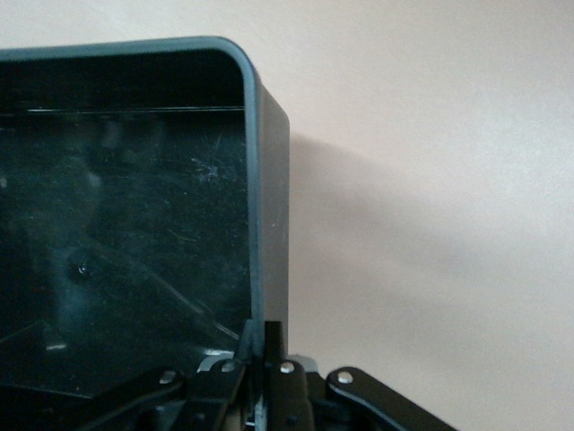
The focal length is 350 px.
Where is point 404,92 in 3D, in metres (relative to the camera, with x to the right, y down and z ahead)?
(0.091, -0.099, 0.273)

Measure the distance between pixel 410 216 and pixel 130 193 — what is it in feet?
0.725

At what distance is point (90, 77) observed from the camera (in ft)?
0.474

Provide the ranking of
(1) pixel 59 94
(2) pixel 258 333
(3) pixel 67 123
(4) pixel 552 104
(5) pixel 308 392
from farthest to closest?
(4) pixel 552 104
(3) pixel 67 123
(1) pixel 59 94
(2) pixel 258 333
(5) pixel 308 392

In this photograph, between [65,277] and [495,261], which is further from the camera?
[495,261]

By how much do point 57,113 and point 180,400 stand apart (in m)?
0.208

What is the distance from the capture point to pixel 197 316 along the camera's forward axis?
0.244 metres

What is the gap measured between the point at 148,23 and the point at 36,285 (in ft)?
0.706

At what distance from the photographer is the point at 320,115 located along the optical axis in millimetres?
278

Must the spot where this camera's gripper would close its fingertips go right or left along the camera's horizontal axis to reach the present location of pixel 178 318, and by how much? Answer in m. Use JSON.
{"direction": "left", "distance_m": 0.068}

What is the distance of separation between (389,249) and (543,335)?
0.173m

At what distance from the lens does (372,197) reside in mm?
294

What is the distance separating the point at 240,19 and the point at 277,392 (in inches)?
10.24

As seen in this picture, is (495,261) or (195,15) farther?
(495,261)

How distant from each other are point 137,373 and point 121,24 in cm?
26.5

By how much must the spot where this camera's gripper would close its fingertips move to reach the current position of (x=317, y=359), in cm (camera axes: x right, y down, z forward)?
(3.8, 7.8, 17.0)

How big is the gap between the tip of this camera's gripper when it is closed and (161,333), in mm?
120

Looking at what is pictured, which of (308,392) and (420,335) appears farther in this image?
(420,335)

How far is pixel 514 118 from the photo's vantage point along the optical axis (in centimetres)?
27.6

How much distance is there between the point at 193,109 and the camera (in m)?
0.216

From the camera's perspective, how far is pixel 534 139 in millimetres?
280

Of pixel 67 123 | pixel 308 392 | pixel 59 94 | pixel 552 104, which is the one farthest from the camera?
pixel 552 104

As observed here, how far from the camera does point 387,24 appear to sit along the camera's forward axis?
0.857 ft

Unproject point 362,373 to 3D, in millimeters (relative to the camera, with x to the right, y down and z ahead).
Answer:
(24, 51, 112)

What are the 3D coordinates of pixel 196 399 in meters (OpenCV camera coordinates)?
(-0.026, 0.051, 0.096)

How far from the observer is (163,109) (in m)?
0.217

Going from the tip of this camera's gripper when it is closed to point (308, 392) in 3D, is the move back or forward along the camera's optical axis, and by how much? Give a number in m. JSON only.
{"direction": "back", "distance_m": 0.058}
